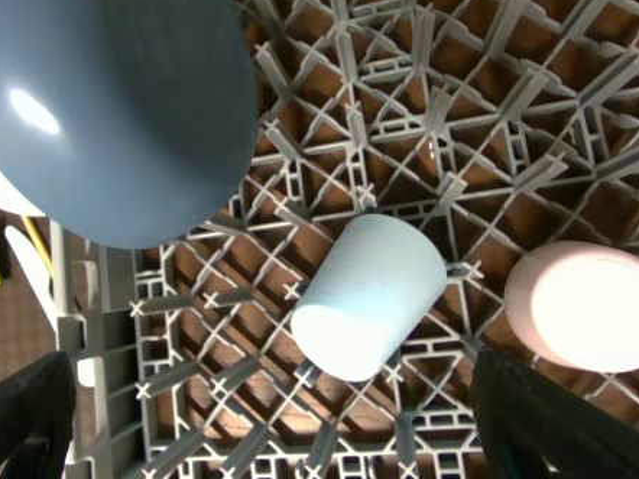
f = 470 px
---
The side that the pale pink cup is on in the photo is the right.
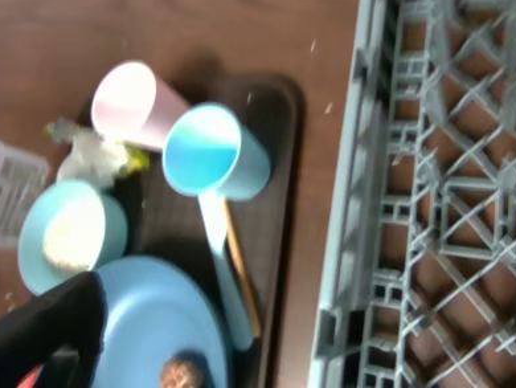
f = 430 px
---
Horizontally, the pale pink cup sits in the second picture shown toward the left.
